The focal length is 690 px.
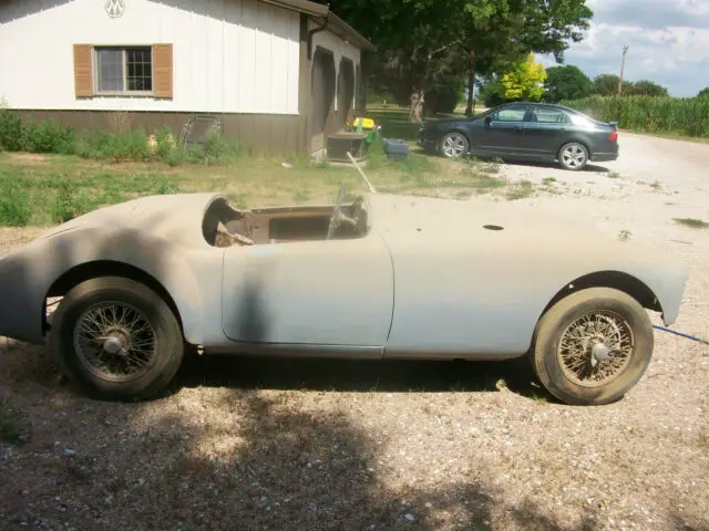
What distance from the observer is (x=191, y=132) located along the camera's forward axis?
1448cm

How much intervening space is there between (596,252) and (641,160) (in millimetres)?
18959

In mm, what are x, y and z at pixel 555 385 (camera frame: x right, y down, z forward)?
(1106, 661, 3768)

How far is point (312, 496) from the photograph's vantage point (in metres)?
2.91

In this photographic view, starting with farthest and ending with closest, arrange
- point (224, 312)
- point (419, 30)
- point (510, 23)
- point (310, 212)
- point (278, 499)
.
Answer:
1. point (510, 23)
2. point (419, 30)
3. point (310, 212)
4. point (224, 312)
5. point (278, 499)

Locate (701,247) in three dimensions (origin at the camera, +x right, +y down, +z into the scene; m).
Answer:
(4.25, -0.22, 8.38)

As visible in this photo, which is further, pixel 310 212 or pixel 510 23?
pixel 510 23

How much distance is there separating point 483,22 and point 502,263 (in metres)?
28.4

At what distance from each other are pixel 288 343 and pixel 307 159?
11377mm

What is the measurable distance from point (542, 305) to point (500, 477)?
96 centimetres

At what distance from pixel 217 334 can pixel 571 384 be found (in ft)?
6.37

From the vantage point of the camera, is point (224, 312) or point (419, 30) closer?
point (224, 312)

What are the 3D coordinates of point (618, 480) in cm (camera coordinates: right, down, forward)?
(121, 99, 315)

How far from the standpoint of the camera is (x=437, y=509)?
112 inches

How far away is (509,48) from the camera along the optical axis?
41062mm

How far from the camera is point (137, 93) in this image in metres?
14.8

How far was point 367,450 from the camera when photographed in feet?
10.8

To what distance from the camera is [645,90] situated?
76.2 m

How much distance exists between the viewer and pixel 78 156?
46.1 ft

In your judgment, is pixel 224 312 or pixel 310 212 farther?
pixel 310 212

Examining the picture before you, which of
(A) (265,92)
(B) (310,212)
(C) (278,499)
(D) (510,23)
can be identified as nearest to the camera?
(C) (278,499)

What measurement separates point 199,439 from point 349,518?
3.03 ft

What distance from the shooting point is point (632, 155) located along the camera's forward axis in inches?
898
